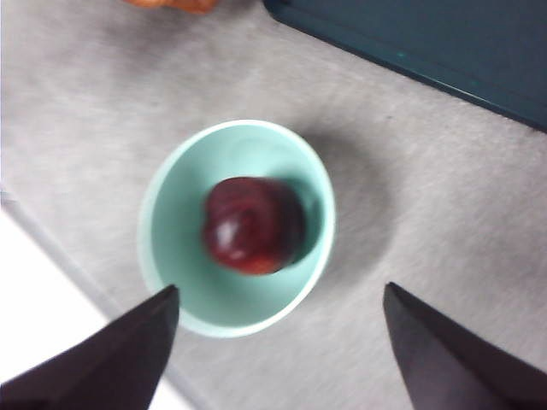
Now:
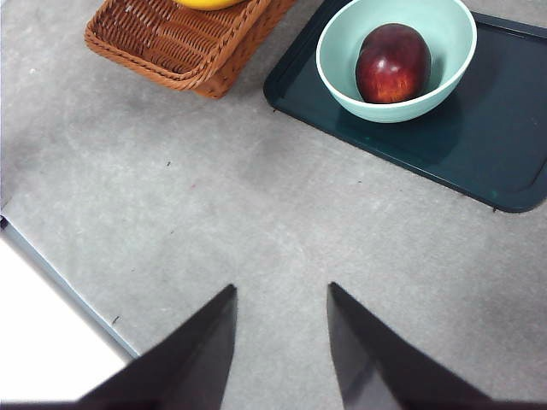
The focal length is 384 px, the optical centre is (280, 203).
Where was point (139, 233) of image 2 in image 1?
[130, 191]
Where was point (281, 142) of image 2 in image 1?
[287, 67]
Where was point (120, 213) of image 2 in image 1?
[108, 167]
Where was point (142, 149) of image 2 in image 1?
[124, 86]
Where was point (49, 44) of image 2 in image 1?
out of view
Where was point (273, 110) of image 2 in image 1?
[276, 24]
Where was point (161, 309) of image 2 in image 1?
hidden
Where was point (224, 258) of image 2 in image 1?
hidden
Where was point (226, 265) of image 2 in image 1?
hidden
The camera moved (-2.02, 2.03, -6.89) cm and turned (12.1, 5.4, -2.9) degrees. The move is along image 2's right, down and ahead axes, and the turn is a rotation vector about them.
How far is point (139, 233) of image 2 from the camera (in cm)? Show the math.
In image 1: (130, 191)
Lens distortion: small
With the camera's turn undone = (130, 191) rotated by (-12.1, -5.4, 2.9) degrees = (83, 265)
Parallax in x = 83 − 139 = -56 px
Pixels from centre = 83 − 280 = -197 px
Depth = (focal length × move right − pixels from centre × move ahead) / parallax = (384 × (-2.02) − (-197) × (-6.89)) / (-56) = (-775.68 − 1357.33) / (-56) = -2133.01 / (-56) = 38.1 cm
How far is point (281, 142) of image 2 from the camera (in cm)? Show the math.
In image 1: (287, 67)
Lens distortion: small
With the camera's turn undone = (287, 67) rotated by (-12.1, -5.4, 2.9) degrees = (256, 153)
Parallax in x = 256 − 281 = -25 px
Pixels from centre = 256 − 280 = -24 px
Depth = (focal length × move right − pixels from centre × move ahead) / parallax = (384 × (-2.02) − (-24) × (-6.89)) / (-25) = (-775.68 − 165.36) / (-25) = -941.04 / (-25) = 37.6 cm
